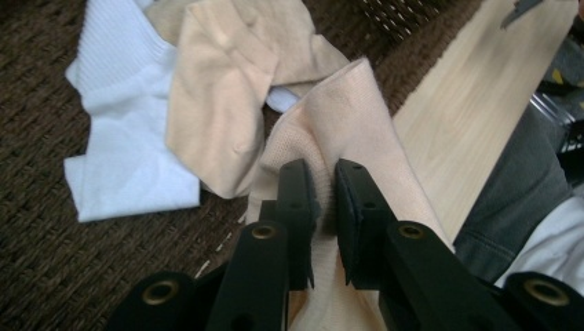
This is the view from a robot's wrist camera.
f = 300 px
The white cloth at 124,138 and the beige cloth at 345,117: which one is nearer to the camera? The beige cloth.
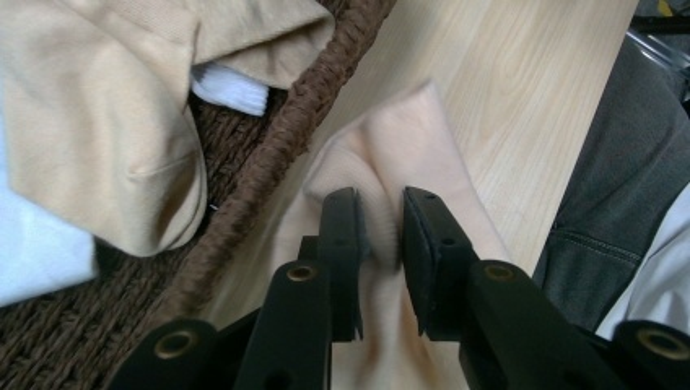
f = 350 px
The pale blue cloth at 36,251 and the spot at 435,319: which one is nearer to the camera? The spot at 435,319.
